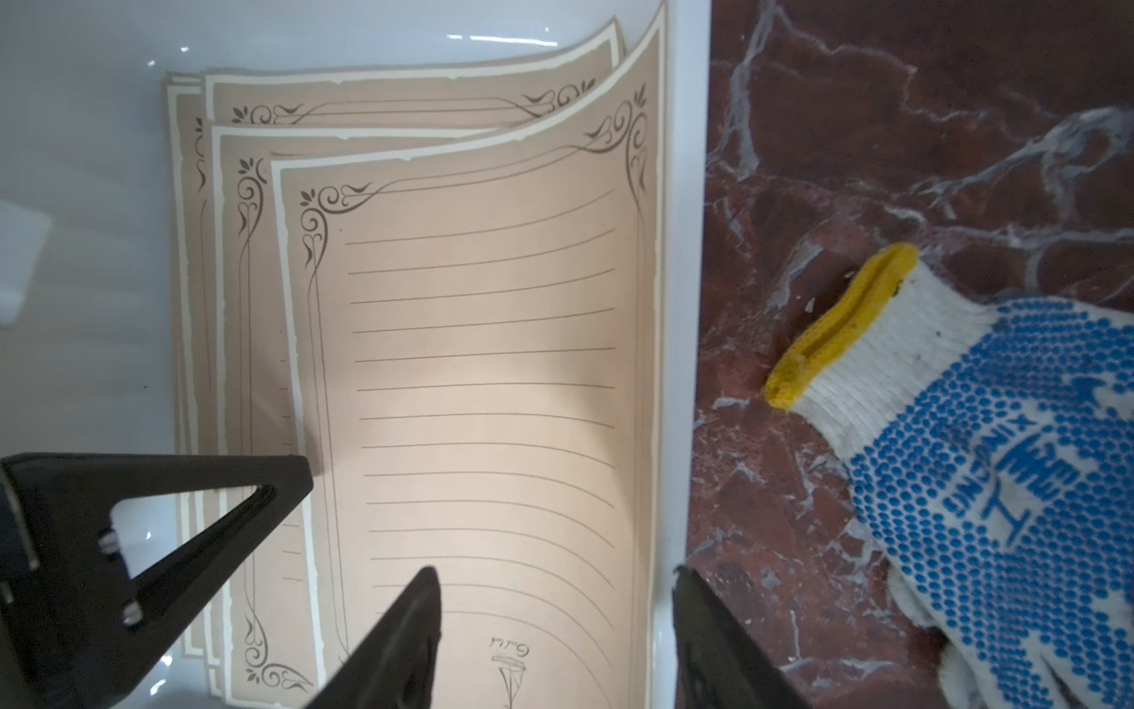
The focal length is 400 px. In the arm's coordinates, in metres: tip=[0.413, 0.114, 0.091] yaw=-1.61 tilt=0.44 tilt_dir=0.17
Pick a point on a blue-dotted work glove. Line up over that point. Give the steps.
Blue-dotted work glove: at (970, 407)
Going straight down, the gripper lands at: (572, 482)
Gap right in the image ~ 0.151 m
Gap up in the image ~ 0.033 m
Image right, in the arm's axes = (cos(yaw), sin(yaw)) = (cos(-1.61), sin(-1.61)) = (-0.039, -0.999)
Image up, in the arm's axes = (-sin(yaw), cos(yaw)) = (0.999, -0.039)
Move = gap right * image right + gap up * image up = 0.151 * (-0.039, -0.999) + 0.033 * (0.999, -0.039) = (0.027, -0.152) m
Goal = tip + move = (0.413, 0.114) + (0.027, -0.152) = (0.440, -0.038) m
Distance to move = sqrt(0.027**2 + (-0.152)**2) = 0.154 m
Lined up already (within 0.02 m)? 0.154 >= 0.02, so no
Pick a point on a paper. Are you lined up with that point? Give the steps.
Paper: at (470, 257)
Going straight down, the gripper lands at: (572, 482)
Gap right in the image ~ -0.044 m
Gap up in the image ~ 0.086 m
Image right, in the arm's axes = (cos(yaw), sin(yaw)) = (cos(-1.61), sin(-1.61)) = (-0.039, -0.999)
Image up, in the arm's axes = (-sin(yaw), cos(yaw)) = (0.999, -0.039)
Move = gap right * image right + gap up * image up = -0.044 * (-0.039, -0.999) + 0.086 * (0.999, -0.039) = (0.088, 0.041) m
Goal = tip + move = (0.413, 0.114) + (0.088, 0.041) = (0.501, 0.155) m
Distance to move = sqrt(0.088**2 + 0.041**2) = 0.097 m
Lined up (within 0.02 m)? 0.097 >= 0.02, so no
